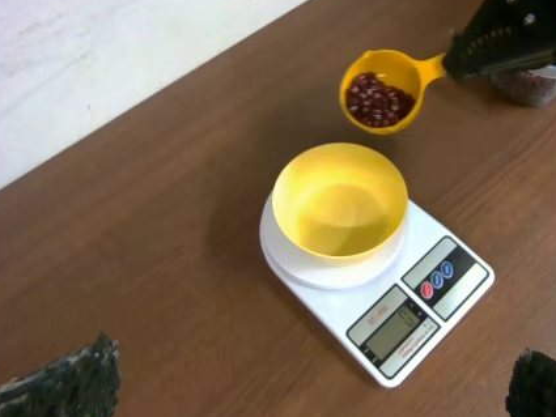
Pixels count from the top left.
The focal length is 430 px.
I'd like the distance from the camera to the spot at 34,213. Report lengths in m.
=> From where the picture was taken, the spot at 34,213 is about 0.528 m away.
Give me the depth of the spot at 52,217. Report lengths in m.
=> The spot at 52,217 has a depth from the camera of 0.520 m.
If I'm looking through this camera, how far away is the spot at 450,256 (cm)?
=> Looking through the camera, the spot at 450,256 is about 39.4 cm away.
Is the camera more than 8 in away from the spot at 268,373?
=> yes
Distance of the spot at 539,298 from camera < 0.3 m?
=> no
